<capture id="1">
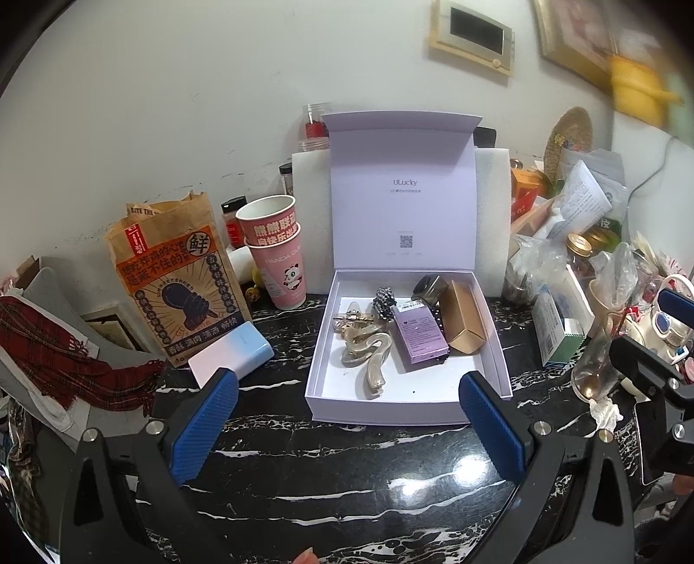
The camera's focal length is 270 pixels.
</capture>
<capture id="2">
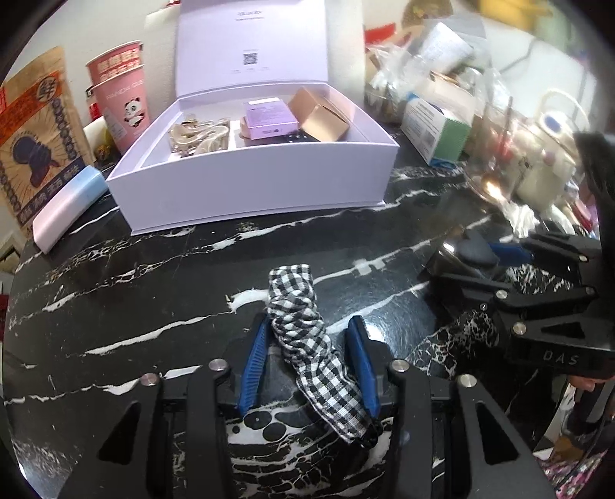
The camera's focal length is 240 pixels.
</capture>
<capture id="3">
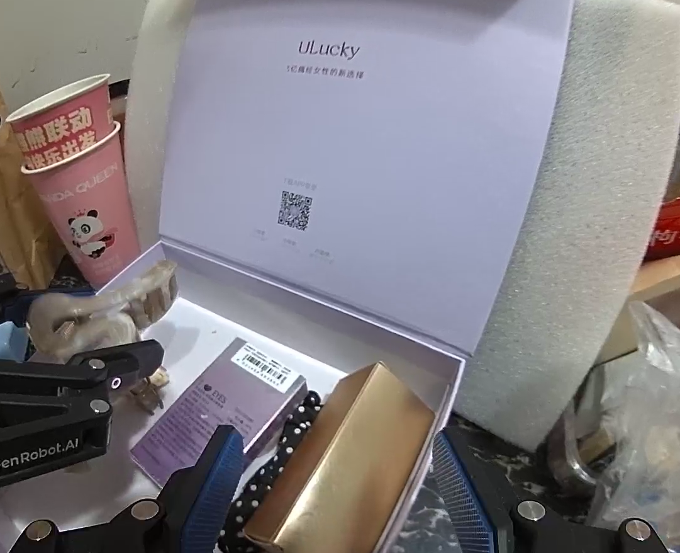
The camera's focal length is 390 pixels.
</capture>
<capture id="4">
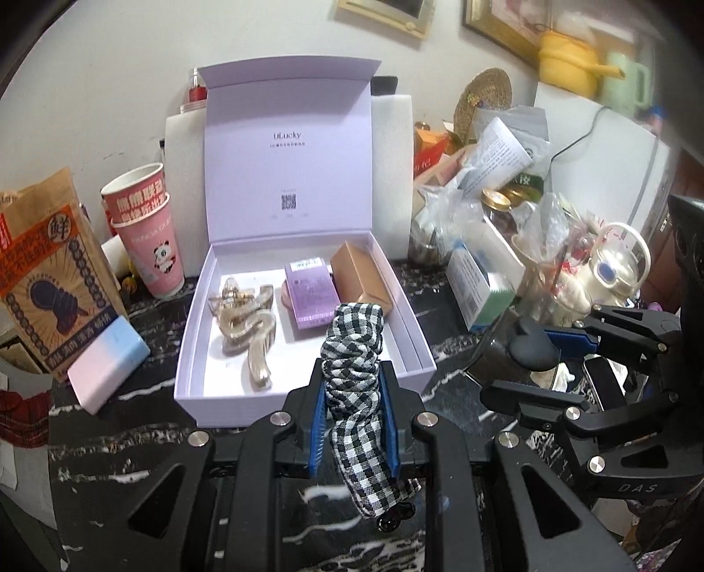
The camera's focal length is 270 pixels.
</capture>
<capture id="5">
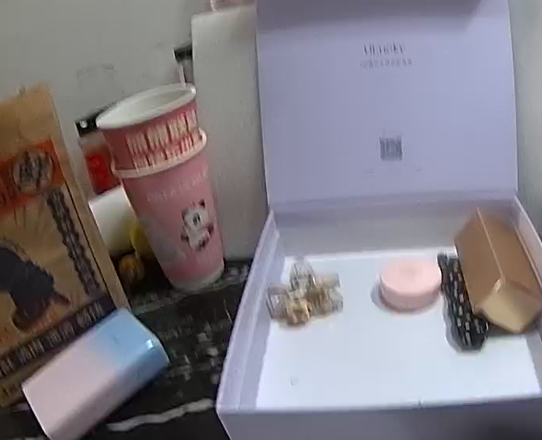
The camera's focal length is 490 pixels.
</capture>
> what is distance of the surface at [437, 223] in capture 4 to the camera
Roughly 0.348 m
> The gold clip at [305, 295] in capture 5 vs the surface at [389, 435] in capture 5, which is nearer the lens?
The surface at [389, 435] in capture 5
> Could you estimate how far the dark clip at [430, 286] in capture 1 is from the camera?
Roughly 0.369 m
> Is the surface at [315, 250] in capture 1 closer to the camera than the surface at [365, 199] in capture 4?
No
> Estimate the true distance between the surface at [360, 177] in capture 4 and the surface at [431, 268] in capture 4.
Roughly 0.182 m
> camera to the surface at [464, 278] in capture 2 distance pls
Roughly 0.120 m
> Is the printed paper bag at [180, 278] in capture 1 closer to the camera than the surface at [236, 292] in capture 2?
No
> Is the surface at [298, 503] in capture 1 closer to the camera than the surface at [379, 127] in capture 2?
No
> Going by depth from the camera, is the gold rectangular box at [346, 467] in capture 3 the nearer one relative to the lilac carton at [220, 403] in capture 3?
Yes
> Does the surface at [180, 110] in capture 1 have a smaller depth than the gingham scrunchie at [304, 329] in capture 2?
No
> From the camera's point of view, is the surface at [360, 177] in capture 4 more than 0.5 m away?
No
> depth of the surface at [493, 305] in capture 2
Roughly 0.097 m
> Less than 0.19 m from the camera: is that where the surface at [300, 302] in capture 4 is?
No
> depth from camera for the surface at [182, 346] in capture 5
Roughly 0.402 m
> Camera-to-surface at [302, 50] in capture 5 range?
Roughly 0.418 m
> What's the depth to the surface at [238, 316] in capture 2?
Roughly 0.132 m
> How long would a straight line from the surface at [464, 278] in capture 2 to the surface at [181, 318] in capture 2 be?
Roughly 0.175 m
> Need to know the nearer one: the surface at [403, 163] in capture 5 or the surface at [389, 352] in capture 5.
The surface at [389, 352] in capture 5
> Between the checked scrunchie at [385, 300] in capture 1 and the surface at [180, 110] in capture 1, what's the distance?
Roughly 0.599 m
